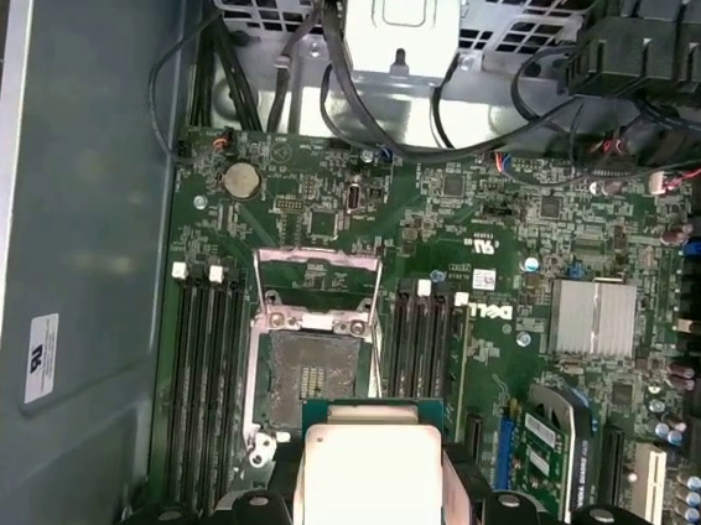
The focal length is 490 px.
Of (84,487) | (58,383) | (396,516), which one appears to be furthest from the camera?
(84,487)

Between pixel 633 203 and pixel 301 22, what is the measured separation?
220 mm

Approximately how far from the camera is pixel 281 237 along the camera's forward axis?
0.29 metres

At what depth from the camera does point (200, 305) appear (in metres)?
0.28

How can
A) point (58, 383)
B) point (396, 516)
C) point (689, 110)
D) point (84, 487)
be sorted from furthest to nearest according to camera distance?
1. point (689, 110)
2. point (84, 487)
3. point (58, 383)
4. point (396, 516)

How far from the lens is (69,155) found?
172 mm

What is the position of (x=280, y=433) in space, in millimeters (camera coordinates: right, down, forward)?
(-40, 99, 284)

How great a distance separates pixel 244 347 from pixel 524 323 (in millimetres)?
164

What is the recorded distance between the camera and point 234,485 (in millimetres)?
286

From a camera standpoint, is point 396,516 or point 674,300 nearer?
point 396,516

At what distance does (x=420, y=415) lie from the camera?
15.5 centimetres

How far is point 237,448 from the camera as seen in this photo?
285 mm

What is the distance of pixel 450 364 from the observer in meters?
0.29

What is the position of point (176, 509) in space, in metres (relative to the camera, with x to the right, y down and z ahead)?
(-0.037, 0.052, 0.103)

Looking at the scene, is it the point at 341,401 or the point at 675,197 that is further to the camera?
the point at 675,197

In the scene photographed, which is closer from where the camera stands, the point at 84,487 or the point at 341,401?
the point at 341,401

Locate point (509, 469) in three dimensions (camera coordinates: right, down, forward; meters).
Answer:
(0.089, 0.116, 0.276)

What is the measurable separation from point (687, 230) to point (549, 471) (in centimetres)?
16.5

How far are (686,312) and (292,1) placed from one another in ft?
0.93

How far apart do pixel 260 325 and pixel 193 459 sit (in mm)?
88

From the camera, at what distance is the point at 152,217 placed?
26.3cm

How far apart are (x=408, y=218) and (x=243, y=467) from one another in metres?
0.17

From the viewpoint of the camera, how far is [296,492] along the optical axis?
0.407ft
